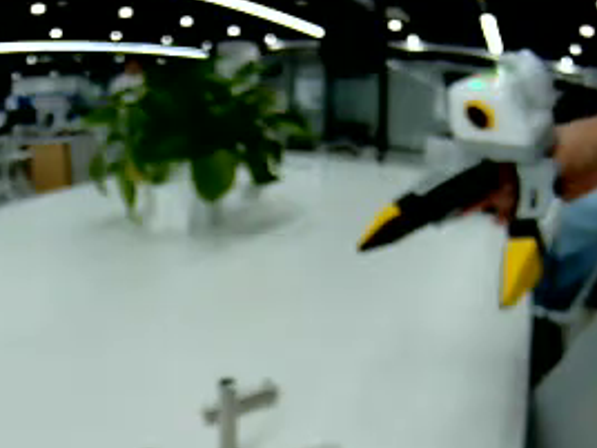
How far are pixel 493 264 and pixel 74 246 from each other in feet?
2.205

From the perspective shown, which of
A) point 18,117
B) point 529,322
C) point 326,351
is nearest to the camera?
point 326,351

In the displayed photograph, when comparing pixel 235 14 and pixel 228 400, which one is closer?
pixel 228 400

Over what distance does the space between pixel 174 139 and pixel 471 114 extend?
0.488 m

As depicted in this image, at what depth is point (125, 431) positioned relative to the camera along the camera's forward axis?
286mm

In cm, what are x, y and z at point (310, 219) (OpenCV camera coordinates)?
(2.3, -0.9, 89.8)

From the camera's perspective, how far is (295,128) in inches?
31.68

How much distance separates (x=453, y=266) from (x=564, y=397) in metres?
0.373

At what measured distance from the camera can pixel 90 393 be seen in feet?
1.073

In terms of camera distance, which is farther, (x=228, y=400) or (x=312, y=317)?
(x=312, y=317)

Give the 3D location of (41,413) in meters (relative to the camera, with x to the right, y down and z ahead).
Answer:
(-0.191, 0.135, 0.294)

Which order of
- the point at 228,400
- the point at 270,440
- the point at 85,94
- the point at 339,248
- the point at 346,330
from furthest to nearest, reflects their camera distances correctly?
the point at 85,94, the point at 339,248, the point at 346,330, the point at 270,440, the point at 228,400

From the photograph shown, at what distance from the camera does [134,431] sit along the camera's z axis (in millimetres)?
287

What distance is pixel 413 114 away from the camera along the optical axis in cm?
554.1

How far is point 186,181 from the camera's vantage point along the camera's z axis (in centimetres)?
76.2

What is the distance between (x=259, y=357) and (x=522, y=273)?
230 mm

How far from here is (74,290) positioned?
52.4 centimetres

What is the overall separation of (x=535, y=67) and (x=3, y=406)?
19.05 inches

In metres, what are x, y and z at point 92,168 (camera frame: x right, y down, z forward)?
(-0.386, -0.120, 0.846)

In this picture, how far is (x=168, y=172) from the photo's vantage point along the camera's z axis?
2.477ft

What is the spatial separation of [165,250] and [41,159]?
403.4 cm

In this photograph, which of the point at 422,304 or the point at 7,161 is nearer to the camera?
the point at 422,304

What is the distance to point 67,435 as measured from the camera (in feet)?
0.901
